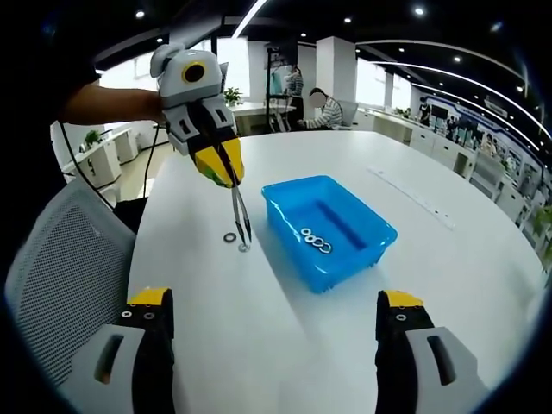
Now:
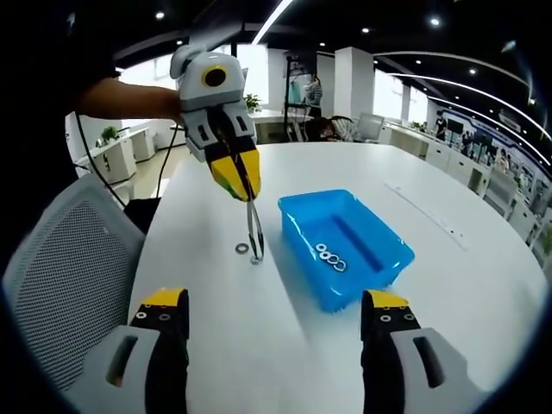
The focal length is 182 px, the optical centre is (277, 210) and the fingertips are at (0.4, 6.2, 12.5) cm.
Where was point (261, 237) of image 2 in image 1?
[248, 222]
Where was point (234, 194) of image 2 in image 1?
[218, 182]
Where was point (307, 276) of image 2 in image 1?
[294, 259]
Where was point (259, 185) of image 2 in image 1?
[242, 171]
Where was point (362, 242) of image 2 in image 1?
[346, 225]
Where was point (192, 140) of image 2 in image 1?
[174, 134]
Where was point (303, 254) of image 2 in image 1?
[288, 238]
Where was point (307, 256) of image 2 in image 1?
[293, 240]
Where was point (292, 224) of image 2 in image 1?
[276, 211]
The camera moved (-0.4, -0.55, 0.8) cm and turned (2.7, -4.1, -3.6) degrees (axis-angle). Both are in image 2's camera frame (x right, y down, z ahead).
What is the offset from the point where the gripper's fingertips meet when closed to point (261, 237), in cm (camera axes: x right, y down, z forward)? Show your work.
Match in image 1: (248, 222)
Lens distortion: small
Without the rotation = (248, 222) rotated by (-2.7, 4.1, 3.6) degrees = (260, 229)
Shift in y = 229 - 237 = -8 px, too small to triangulate
Estimated depth ≈ 22.1 cm
Right of the camera = (x - centre x) · depth / focal length = (261 - 277) · 22.1 / 182 = -1.9 cm
Down from the camera = (y - centre y) · depth / focal length = (237 - 210) · 22.1 / 182 = 3.3 cm
From the fingertips = (right, down, depth) - fingertips = (-1.9, 3.3, 22.1) - (0.4, 6.2, 12.5) = (-2.3, -2.9, 9.6) cm
Between the fingers? no
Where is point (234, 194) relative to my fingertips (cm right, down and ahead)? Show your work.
Match in image 1: (218, 182)
Lens distortion: small
Without the rotation = (218, 182) rotated by (-2.7, 4.1, 3.6) degrees = (234, 188)
Shift in y = 188 - 194 = -6 px, too small to triangulate
Estimated depth ≈ 16.9 cm
Right of the camera = (x - centre x) · depth / focal length = (234 - 277) · 16.9 / 182 = -4.0 cm
Down from the camera = (y - centre y) · depth / focal length = (194 - 210) · 16.9 / 182 = -1.5 cm
From the fingertips = (right, down, depth) - fingertips = (-4.0, -1.5, 16.9) - (0.4, 6.2, 12.5) = (-4.4, -7.7, 4.4) cm
Between the fingers? no
